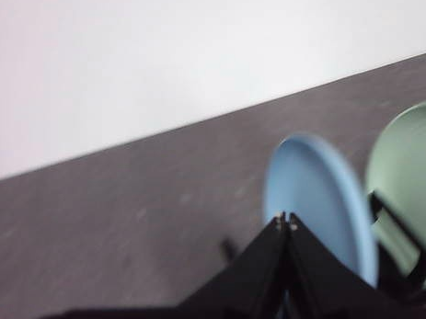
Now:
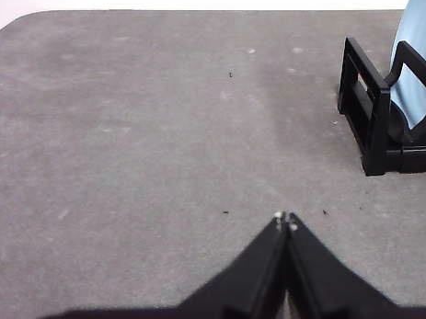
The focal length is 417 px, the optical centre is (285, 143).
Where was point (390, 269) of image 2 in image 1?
out of view
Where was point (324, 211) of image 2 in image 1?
out of view
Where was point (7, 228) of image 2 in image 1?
out of view
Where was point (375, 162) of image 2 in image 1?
out of view
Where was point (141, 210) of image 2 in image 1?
out of view
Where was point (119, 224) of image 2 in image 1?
out of view
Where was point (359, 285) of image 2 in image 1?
on the gripper
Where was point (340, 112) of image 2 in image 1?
hidden
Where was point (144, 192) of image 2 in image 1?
out of view
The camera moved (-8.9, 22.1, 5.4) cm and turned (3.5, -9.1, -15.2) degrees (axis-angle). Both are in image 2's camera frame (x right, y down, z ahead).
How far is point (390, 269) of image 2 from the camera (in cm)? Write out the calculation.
In image 1: out of view, so can't triangulate
Depth by eye ≈ 26.3 cm
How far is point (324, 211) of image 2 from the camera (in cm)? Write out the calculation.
In image 1: out of view, so can't triangulate
Depth by eye ≈ 30.7 cm
